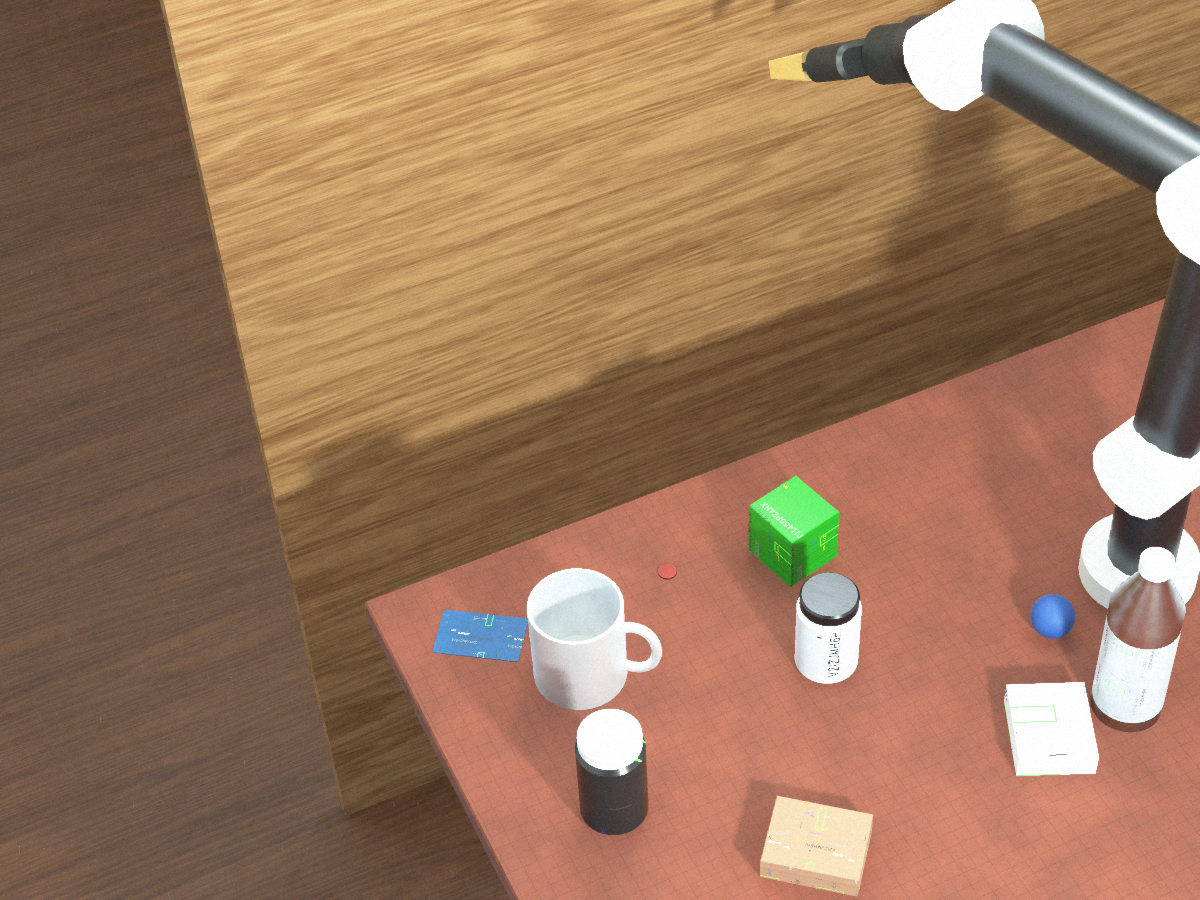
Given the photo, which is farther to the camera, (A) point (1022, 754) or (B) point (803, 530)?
(B) point (803, 530)

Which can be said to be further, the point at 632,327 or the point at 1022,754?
the point at 632,327

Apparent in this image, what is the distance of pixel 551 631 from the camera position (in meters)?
2.18

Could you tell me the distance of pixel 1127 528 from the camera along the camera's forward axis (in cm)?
214.0

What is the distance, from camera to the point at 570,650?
2.07 meters

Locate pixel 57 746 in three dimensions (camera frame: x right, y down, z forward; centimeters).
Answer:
(-75.4, 41.2, 311.3)

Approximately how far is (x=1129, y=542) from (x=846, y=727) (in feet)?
1.07

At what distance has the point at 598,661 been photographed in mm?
2093

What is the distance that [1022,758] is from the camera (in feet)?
6.72

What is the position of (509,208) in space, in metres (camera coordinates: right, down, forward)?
(-0.097, -0.258, 2.398)

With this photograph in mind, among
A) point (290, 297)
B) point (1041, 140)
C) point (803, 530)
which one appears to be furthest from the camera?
point (1041, 140)

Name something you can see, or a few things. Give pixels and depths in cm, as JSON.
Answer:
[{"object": "ball", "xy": [1052, 616], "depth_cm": 214.6}]

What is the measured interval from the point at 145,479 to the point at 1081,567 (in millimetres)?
1707

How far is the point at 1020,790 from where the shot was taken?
6.755ft

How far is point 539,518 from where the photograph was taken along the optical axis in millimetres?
2770

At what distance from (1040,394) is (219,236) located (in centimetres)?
88.0

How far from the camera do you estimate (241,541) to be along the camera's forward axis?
3354 millimetres

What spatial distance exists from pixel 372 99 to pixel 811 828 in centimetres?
82.9
